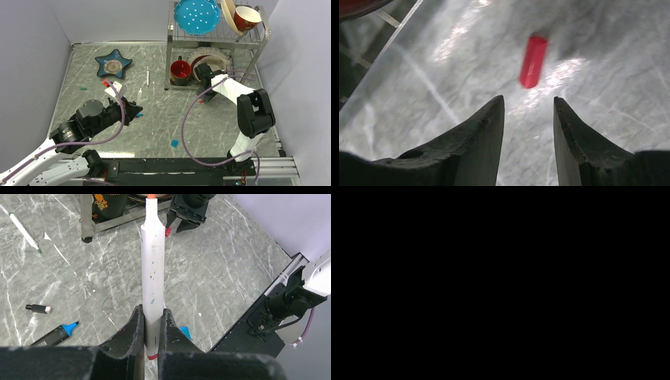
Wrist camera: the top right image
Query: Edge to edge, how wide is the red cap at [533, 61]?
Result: 12mm
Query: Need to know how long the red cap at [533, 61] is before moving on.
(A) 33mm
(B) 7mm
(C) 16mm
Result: A
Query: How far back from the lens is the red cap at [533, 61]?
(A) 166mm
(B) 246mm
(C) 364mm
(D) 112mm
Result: A
